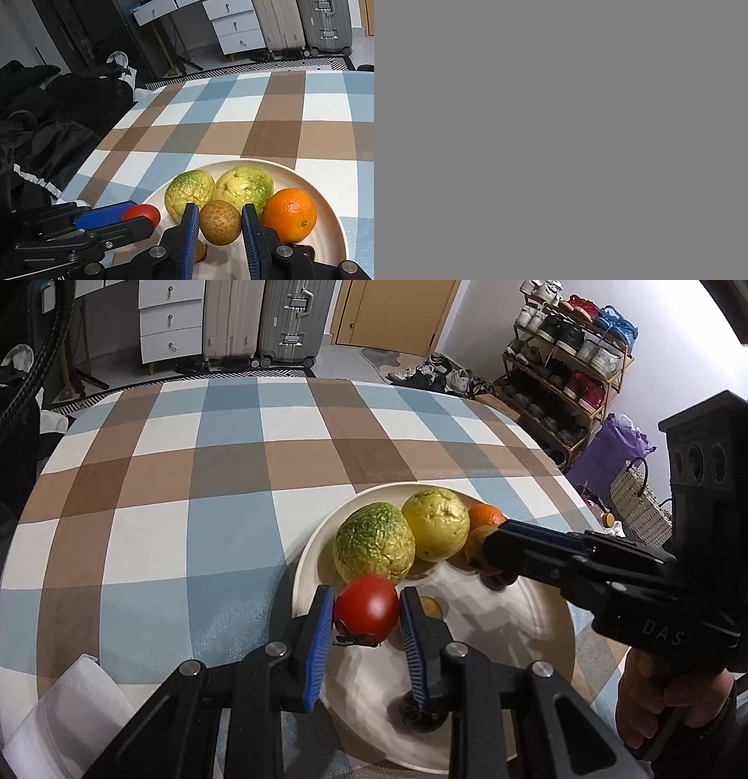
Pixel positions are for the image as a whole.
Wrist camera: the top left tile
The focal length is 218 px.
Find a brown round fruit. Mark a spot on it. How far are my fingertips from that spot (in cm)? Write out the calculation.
Where the fingertips would meet: at (221, 219), depth ≈ 12.9 cm
Brown round fruit: at (221, 222), depth ≈ 11.9 cm
Forward = object depth - fingertip depth = 11.9 - 12.9 = -1.0 cm
Right of the fingertips ≈ 0.0 cm
Down from the fingertips ≈ -0.1 cm
Straight-line distance = sqrt(forward^2 + right^2 + down^2) = sqrt((-1.0)^2 + 0.0^2 + (-0.1)^2) = 1.0 cm
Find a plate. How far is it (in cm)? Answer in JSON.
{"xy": [338, 243], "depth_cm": 12.4}
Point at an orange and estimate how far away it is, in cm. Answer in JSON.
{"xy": [291, 214], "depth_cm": 13.8}
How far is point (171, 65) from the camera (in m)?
1.999
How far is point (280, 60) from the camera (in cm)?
141.2
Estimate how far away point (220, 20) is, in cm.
134.3
